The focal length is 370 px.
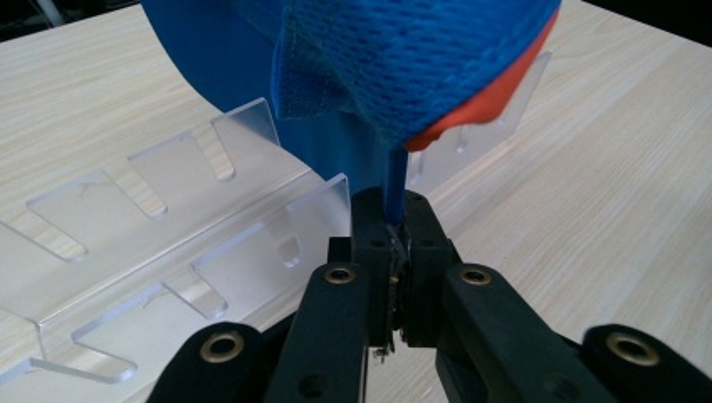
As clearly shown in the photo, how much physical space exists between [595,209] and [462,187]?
8.3 cm

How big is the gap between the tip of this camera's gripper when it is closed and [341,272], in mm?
41

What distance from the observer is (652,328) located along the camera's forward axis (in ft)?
0.600

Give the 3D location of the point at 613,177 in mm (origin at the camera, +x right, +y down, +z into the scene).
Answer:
(174, -17, 244)

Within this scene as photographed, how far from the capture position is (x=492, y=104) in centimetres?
7.0

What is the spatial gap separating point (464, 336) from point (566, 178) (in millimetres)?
219

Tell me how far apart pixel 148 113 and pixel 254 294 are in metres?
0.194

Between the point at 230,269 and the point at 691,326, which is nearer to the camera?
the point at 230,269

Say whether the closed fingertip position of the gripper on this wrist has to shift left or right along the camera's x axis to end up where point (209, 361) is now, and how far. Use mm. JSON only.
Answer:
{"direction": "left", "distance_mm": 32}

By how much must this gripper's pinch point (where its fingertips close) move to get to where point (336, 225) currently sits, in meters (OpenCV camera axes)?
(-0.019, 0.004, 0.057)

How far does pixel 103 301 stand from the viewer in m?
0.186

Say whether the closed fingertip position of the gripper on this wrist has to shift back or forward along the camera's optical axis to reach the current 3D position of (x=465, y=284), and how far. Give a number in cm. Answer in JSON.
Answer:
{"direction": "back", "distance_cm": 4.2}

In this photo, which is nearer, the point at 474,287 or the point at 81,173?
the point at 474,287

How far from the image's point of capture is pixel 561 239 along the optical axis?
0.214 m

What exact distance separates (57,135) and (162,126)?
0.073m

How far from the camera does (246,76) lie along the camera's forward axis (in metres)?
0.176

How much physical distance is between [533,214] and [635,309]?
0.232 ft

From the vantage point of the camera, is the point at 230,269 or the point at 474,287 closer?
the point at 474,287

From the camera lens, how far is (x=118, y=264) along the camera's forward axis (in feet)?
0.620

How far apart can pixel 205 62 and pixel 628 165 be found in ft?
0.909

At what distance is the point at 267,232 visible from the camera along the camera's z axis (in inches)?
5.49

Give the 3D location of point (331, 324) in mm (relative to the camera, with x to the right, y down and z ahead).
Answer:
(-4, 20, 60)

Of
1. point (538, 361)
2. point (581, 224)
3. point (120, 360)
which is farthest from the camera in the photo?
point (581, 224)

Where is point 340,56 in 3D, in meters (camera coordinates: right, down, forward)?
(-0.003, -0.027, 0.068)

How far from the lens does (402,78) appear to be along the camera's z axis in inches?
2.56

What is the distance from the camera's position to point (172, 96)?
29.1 centimetres

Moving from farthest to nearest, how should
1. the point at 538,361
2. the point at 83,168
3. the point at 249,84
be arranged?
1. the point at 83,168
2. the point at 249,84
3. the point at 538,361
